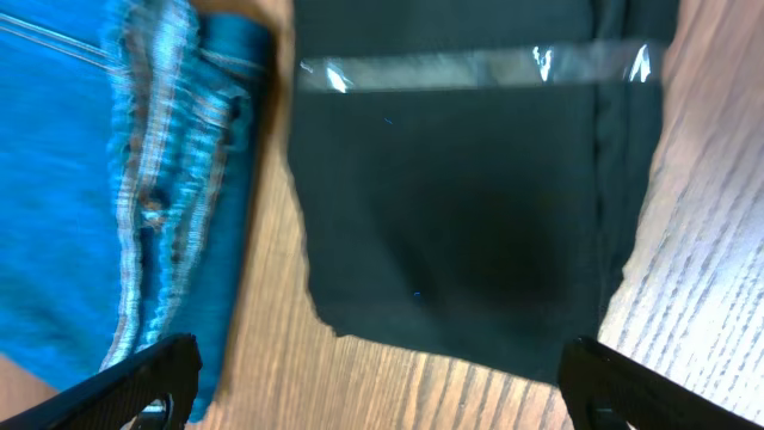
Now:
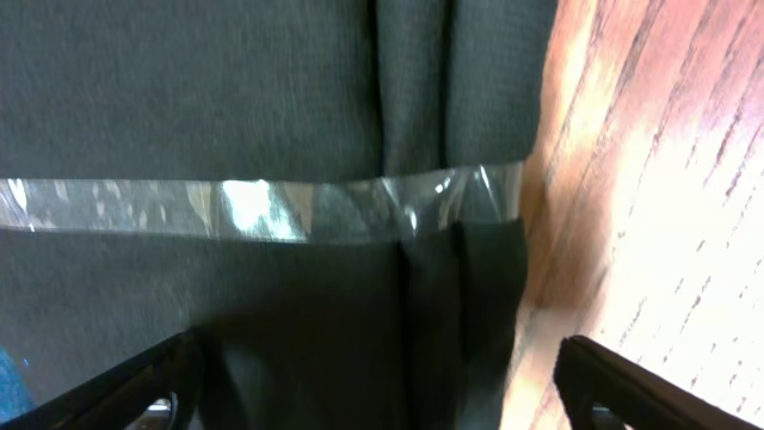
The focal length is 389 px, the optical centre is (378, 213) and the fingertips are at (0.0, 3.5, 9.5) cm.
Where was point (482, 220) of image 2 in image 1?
[639, 79]
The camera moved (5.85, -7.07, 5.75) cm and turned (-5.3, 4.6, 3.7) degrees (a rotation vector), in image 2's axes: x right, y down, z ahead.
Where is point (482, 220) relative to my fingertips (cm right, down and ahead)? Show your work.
In image 1: (639, 79)
Lens distortion: small
With the camera's turn undone = (639, 79) rotated by (5.3, -4.6, -3.7) degrees = (595, 29)
Disparity in y = 29 - 220 = -191 px
Pixels from centre = 29 - 213 = -184 px
Depth = (focal length · move down - pixels from centre · move ahead) / disparity = (389 · (-7.07) - (-184) · 5.75) / (-191) = (-2750.23 - (-1058)) / (-191) = -1692.23 / (-191) = 8.9 cm
Right of the camera = (x - centre x) · depth / focal length = (482 - 378) · 8.9 / 389 = 2.4 cm
Down from the camera = (y - centre y) · depth / focal length = (220 - 213) · 8.9 / 389 = 0.2 cm
From the fingertips = (right, down, depth) - fingertips = (2.4, 0.2, 8.9) - (0.0, 3.5, 9.5) = (2.4, -3.3, -0.6) cm
Between the fingers? no
